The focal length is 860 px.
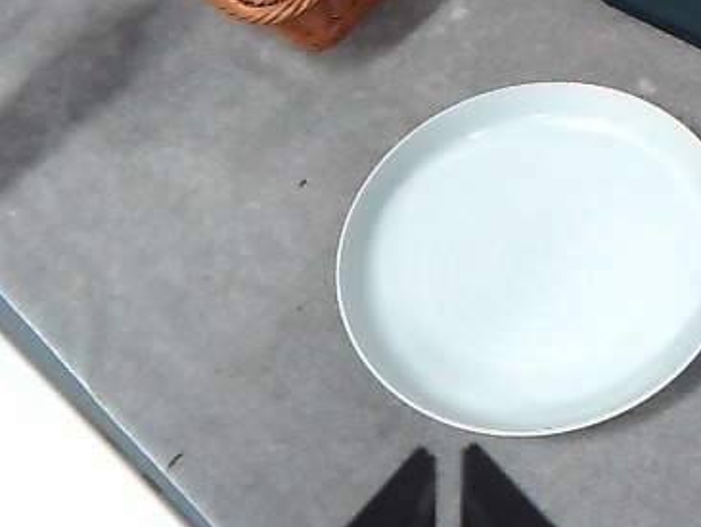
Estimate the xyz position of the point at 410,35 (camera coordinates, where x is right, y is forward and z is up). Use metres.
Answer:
(0.035, 0.503, 0.133)

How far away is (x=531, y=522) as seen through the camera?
0.096m

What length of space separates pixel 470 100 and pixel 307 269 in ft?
0.395

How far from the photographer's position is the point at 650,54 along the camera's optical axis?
17.28 inches

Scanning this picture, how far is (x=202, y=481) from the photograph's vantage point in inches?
16.12

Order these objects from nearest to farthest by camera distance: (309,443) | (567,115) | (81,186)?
1. (309,443)
2. (567,115)
3. (81,186)

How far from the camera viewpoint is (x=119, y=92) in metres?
0.561

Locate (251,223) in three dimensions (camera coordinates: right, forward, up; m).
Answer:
(-0.053, 0.475, 0.022)

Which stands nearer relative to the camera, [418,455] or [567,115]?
[418,455]

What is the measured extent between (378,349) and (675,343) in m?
0.132

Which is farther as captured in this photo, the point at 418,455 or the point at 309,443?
the point at 309,443

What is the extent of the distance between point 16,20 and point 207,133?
0.691 feet

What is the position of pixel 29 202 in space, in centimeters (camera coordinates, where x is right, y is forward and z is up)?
(-18.9, 54.0, 3.6)

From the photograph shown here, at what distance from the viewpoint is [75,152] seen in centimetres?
54.8

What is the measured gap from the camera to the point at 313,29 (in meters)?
0.500

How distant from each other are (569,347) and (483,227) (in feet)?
0.256

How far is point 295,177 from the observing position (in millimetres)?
480

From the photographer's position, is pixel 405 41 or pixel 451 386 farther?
pixel 405 41

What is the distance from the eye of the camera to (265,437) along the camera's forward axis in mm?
409

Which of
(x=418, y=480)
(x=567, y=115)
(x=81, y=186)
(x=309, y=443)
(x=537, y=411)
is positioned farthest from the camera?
(x=81, y=186)

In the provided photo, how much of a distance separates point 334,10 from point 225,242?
0.475 ft

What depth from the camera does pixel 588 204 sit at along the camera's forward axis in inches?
15.93

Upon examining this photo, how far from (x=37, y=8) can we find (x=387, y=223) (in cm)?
34.7
